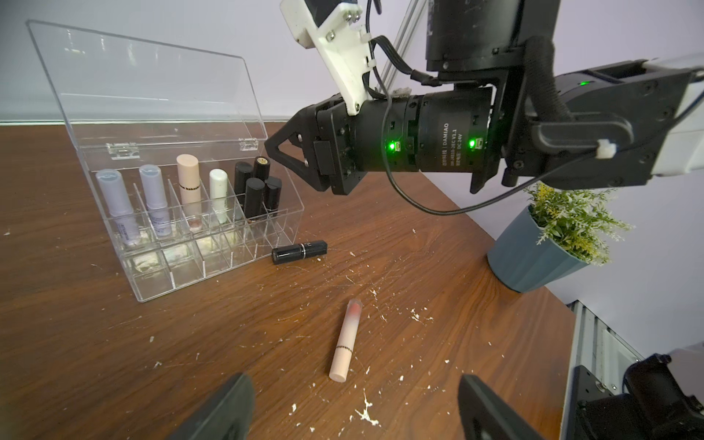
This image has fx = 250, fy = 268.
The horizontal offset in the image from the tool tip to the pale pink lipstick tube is 0.8 cm left.
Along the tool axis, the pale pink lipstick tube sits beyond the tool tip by 13.4 cm.
